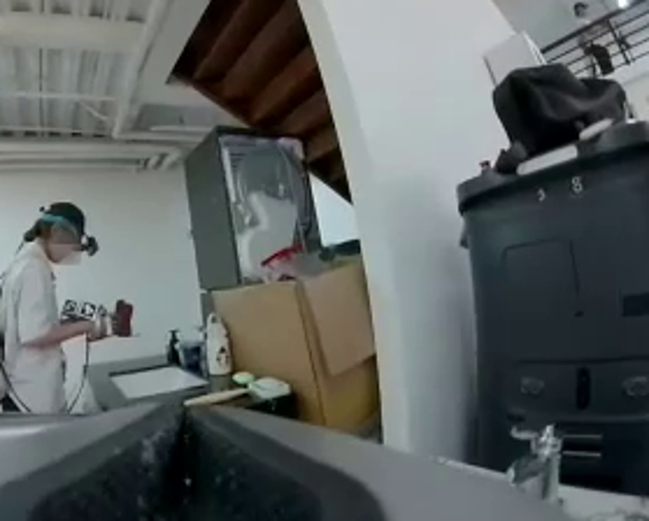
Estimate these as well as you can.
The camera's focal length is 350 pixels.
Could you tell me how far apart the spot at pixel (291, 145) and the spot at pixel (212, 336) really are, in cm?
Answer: 120.9cm
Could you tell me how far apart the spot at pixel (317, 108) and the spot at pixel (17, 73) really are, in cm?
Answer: 211.5cm
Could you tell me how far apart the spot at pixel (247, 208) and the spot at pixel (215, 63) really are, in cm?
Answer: 113.9cm
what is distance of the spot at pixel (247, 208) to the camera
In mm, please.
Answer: 1683mm
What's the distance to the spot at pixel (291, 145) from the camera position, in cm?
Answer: 193.3cm
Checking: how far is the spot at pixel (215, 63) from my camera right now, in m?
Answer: 2.034m
